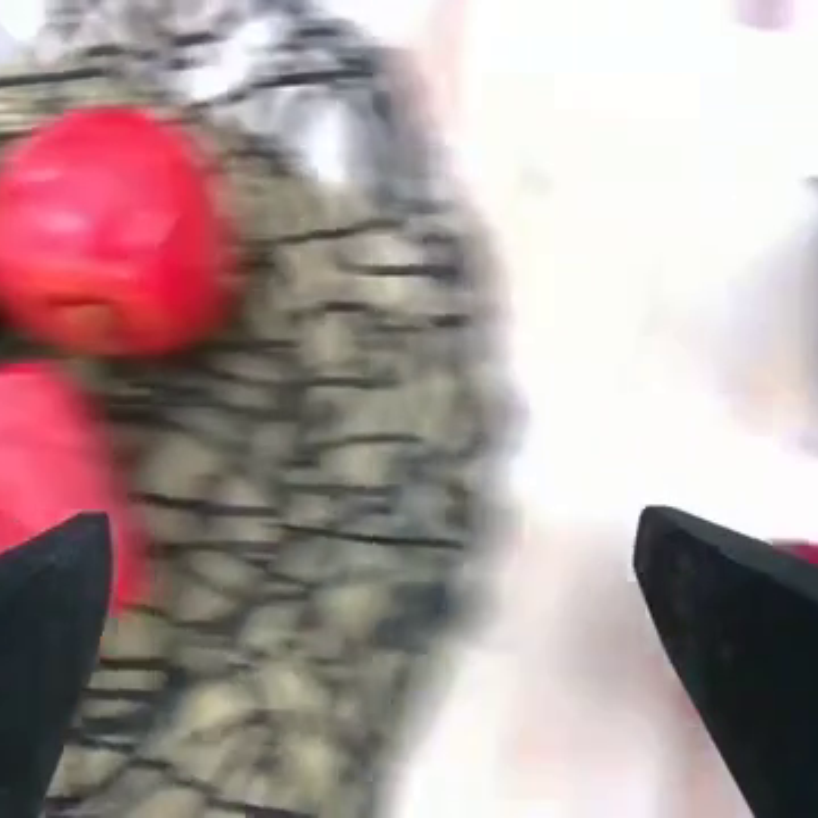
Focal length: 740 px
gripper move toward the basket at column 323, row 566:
0.5 cm left, 8.5 cm down and 13.3 cm forward.
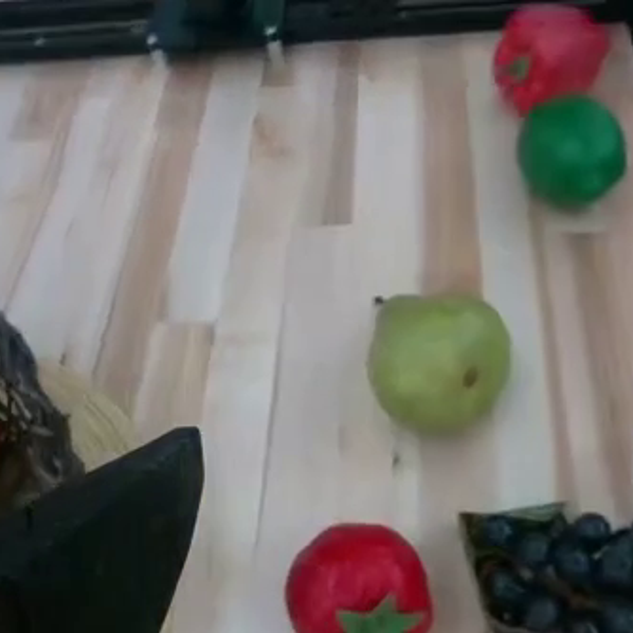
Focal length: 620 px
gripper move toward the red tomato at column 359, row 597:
1.3 cm left, 13.2 cm down and 11.0 cm forward.
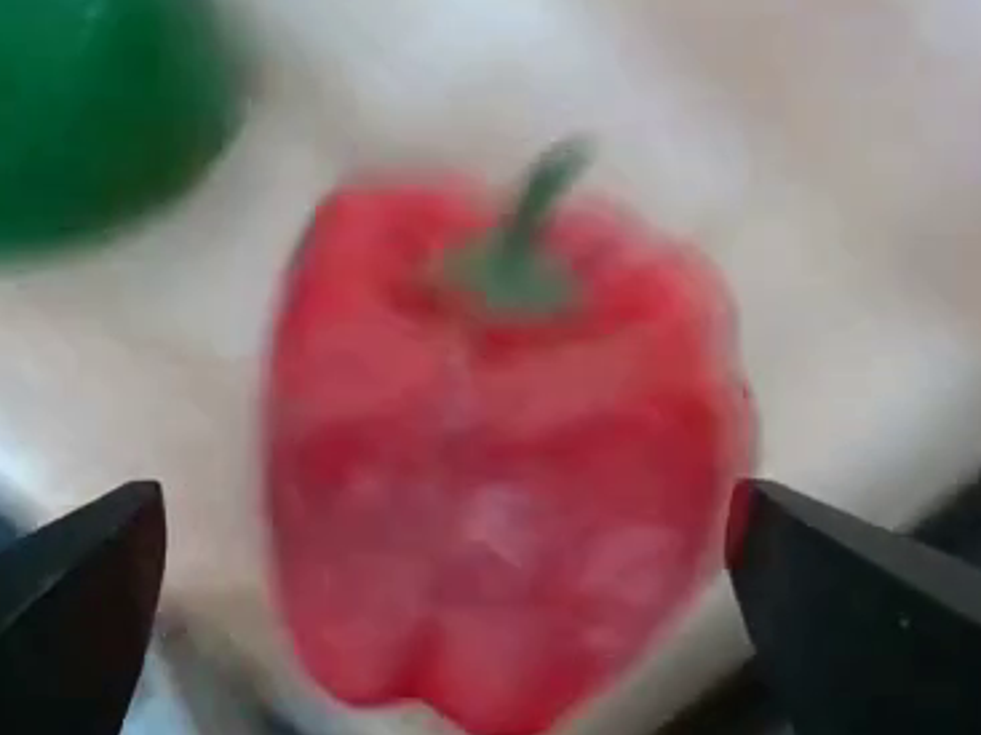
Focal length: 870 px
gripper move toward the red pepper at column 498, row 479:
0.5 cm right, 0.6 cm up and 0.1 cm back.
